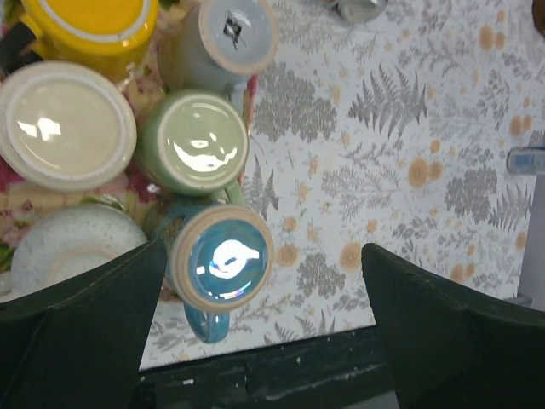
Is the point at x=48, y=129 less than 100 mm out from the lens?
Nope.
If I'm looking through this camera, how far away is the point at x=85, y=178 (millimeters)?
218 mm.
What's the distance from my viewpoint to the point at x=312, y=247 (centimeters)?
43.2 cm.
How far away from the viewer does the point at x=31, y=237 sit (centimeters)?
22.4 cm.
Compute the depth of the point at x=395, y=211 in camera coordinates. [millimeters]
496 mm.
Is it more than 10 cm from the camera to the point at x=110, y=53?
Yep.
